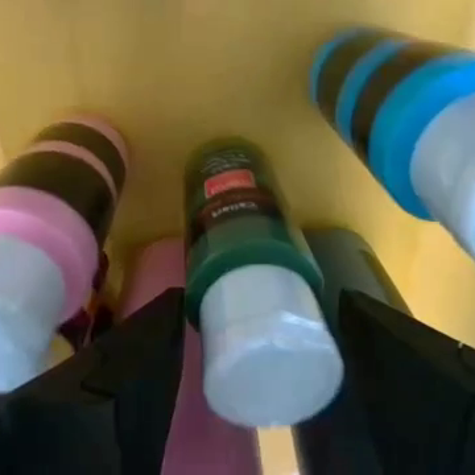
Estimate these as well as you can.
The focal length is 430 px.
Depth aside, aligning with the yellow bin at (203, 66) needs a move of 1.8cm to the left and 5.8cm up.
Relative to where the gripper currently aims, the green white-capped paint bottle at (248, 283) lies 0.6cm to the left and 1.7cm up.
The range from the camera to the green white-capped paint bottle at (248, 283) is 8.5cm.
The gripper's remaining advance to be level with the yellow bin at (203, 66) is 6.2cm.
